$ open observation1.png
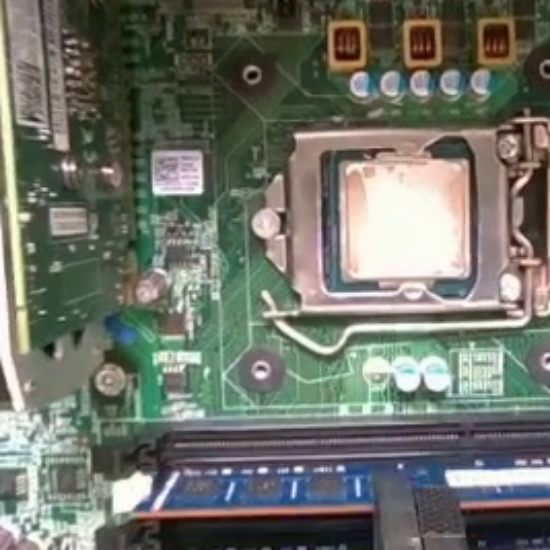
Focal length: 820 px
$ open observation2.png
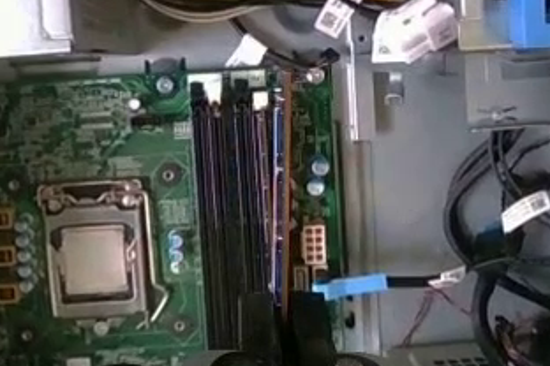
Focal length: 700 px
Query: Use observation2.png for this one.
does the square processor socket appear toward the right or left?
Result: Left.
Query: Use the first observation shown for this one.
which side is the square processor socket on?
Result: Right.
